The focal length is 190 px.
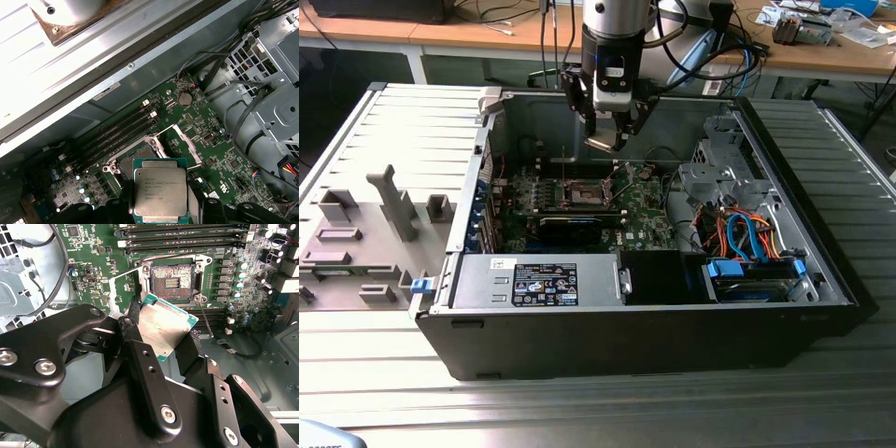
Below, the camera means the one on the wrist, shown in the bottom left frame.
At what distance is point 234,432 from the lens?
0.071 meters

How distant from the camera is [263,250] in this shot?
232 millimetres

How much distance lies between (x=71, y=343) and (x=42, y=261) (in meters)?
0.223

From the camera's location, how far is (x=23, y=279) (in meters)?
0.181

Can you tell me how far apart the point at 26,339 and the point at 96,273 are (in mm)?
206

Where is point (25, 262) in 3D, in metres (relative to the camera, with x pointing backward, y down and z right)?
(-0.252, -0.100, -0.171)

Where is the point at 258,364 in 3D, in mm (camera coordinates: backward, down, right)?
(-250, 41, 150)

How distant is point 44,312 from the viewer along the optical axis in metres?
0.297

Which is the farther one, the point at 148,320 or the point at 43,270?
the point at 43,270

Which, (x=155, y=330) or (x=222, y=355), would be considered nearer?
(x=155, y=330)

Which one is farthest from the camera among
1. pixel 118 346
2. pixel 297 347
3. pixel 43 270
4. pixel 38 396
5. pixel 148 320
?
pixel 43 270

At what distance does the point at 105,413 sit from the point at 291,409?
0.707 feet

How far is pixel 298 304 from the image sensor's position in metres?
0.239

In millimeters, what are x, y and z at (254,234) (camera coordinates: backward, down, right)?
(-221, -122, 128)

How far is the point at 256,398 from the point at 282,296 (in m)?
0.224

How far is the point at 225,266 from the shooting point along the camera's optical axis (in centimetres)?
24.3

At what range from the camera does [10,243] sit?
231 mm

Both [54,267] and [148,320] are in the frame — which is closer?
[148,320]

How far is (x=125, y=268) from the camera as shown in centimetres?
25.0

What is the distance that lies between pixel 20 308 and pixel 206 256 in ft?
0.753

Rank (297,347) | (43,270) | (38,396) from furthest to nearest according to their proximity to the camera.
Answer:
(43,270)
(297,347)
(38,396)

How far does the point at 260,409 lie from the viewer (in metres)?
0.092

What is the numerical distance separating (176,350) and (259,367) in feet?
0.526
